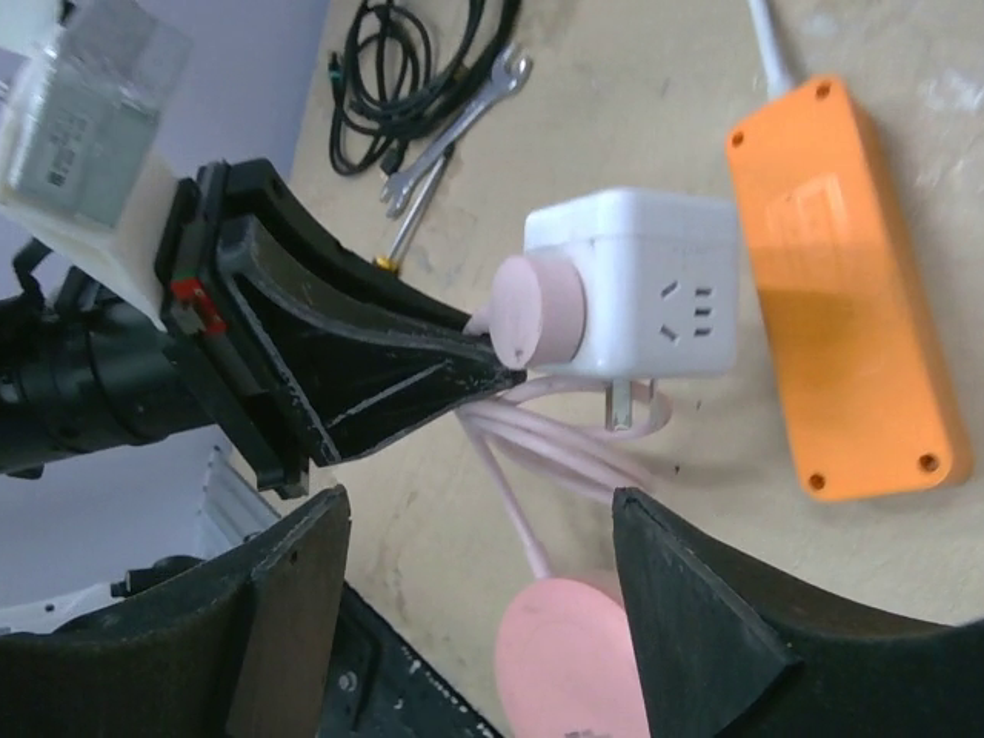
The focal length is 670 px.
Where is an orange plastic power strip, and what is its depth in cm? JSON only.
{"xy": [869, 406], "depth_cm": 22.7}
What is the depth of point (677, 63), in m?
0.34
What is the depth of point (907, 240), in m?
0.25
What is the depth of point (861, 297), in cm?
23.4
